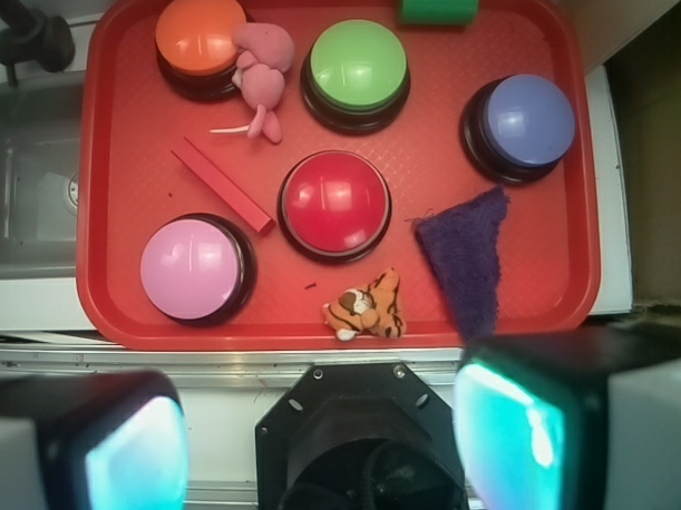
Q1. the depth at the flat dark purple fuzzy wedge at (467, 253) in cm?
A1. The camera is 28.3 cm from the flat dark purple fuzzy wedge at (467, 253).

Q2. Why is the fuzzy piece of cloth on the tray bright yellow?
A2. It isn't yellow; the fuzzy cloth is dark purple.

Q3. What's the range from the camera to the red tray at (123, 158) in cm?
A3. 29.5 cm or so.

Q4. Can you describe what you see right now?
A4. I see a red tray holding several round, coloured push buttons with dark bases, along with a few small items such as soft-looking animal toys and a piece of fuzzy cloth, with part of a sink at the left.

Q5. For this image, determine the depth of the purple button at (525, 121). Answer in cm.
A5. Close to 27.3 cm.

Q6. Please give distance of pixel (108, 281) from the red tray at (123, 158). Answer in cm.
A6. Around 10.3 cm.

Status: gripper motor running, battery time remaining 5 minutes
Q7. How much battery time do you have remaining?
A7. 5 minutes

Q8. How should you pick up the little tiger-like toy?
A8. I should grip it gently around its body so that I don't crush or tear it.

